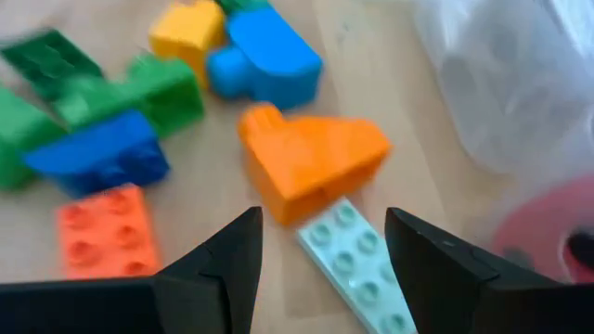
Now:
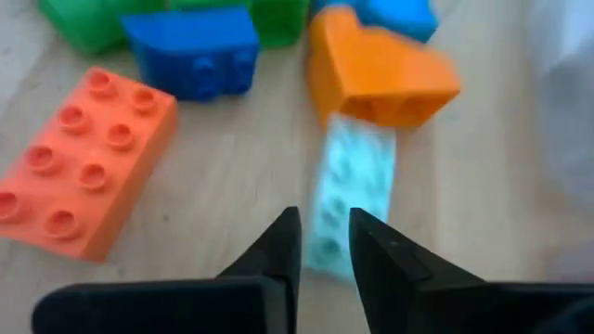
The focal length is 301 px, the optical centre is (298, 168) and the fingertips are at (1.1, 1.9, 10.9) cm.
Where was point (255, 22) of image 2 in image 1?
[150, 117]
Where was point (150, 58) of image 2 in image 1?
[64, 181]
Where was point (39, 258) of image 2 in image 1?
out of view
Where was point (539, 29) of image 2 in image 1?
[422, 24]
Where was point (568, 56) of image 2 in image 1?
[451, 51]
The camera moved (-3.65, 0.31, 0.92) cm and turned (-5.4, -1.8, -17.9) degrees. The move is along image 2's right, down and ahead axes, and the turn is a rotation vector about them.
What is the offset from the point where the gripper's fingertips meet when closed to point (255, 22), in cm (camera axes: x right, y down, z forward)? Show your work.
Match in image 1: (150, 117)
Lens distortion: small
Without the rotation = (150, 117) rotated by (5.4, 1.8, 17.9) degrees = (185, 46)
Disparity in x = 185 - 255 = -70 px
Pixels from centre = 185 - 298 = -113 px
Depth = (focal length * move right - pixels from centre * move ahead) / disparity = (301 * (-3.65) - (-113) * 0.92) / (-70) = (-1098.65 - (-103.96)) / (-70) = -994.69 / (-70) = 14.2 cm
Right of the camera = (x - centre x) * depth / focal length = (255 - 298) * 14.2 / 301 = -2.0 cm
Down from the camera = (y - centre y) * depth / focal length = (22 - 168) * 14.2 / 301 = -6.9 cm
Offset = (right, down, depth) - fingertips = (-2.0, -6.9, 14.2) - (1.1, 1.9, 10.9) = (-3.1, -8.8, 3.3) cm
Is that point where the fingertips would close? no
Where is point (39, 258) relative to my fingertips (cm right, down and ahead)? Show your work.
Match in image 1: out of view, so can't triangulate
Depth ≈ 10.5 cm
Right of the camera ≈ -9.2 cm
Down from the camera ≈ 3.2 cm
Offset = (right, down, depth) - fingertips = (-9.2, 3.2, 10.5) - (1.1, 1.9, 10.9) = (-10.3, 1.3, -0.4) cm
Is that point where the fingertips would close? no
